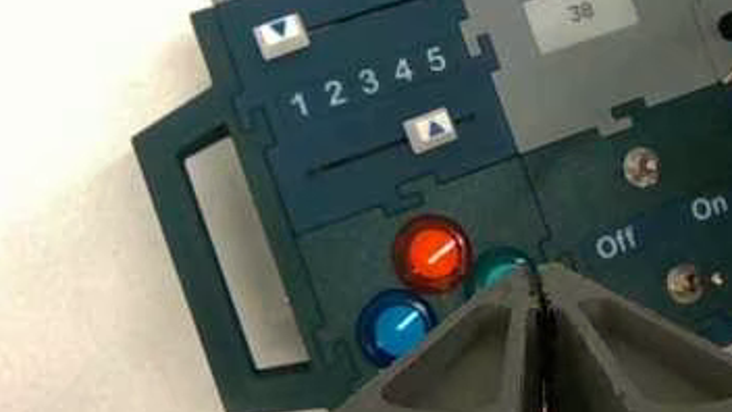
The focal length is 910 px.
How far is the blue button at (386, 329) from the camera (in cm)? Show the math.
Physical span ≈ 3.1 cm
Edge pixels: (363, 353), (419, 297)
Span in the image = sqrt((419 - 363)^2 + (353 - 297)^2) = 79 px
Distance from the camera = focal length * physical span / span in the image = 910 * 3.1 / 79 = 35.7 cm
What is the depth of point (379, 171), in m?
0.371
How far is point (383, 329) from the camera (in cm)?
35.4
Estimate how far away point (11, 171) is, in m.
0.422
